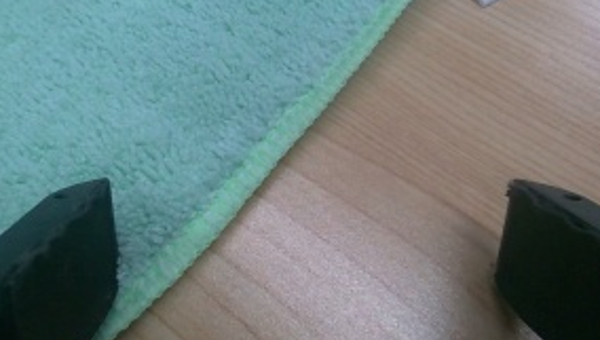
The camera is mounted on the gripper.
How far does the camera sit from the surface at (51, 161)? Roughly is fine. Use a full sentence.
The distance between the camera and the surface at (51, 161) comes out to 0.10m.

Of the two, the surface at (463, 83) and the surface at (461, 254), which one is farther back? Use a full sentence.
Looking at the surface at (463, 83) and the surface at (461, 254), the one further back is the surface at (463, 83).

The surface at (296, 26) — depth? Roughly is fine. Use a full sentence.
Seen from the camera, the surface at (296, 26) lies at a depth of 0.12m.

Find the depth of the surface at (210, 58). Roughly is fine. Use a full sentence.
The distance from the camera to the surface at (210, 58) is 0.11m.

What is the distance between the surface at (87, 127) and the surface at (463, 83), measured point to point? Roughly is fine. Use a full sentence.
In the real scene, the surface at (87, 127) and the surface at (463, 83) are separated by 0.10m, point to point.

